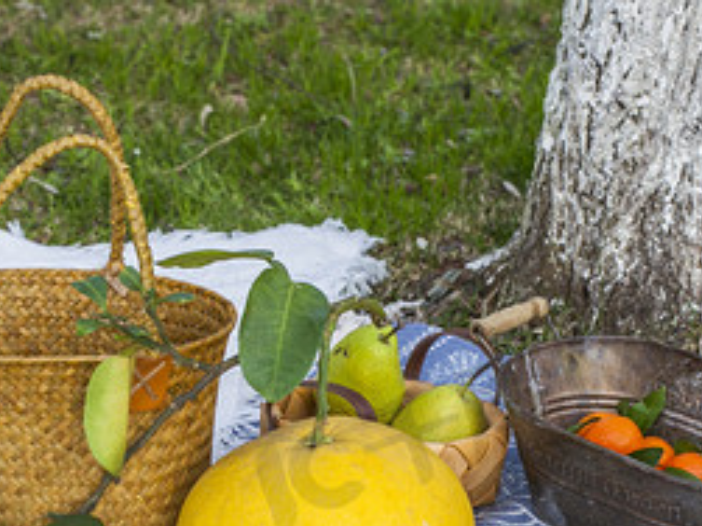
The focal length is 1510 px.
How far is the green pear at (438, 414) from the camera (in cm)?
320.3
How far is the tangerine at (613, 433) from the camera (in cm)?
314.8
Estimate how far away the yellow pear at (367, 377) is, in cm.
318.2
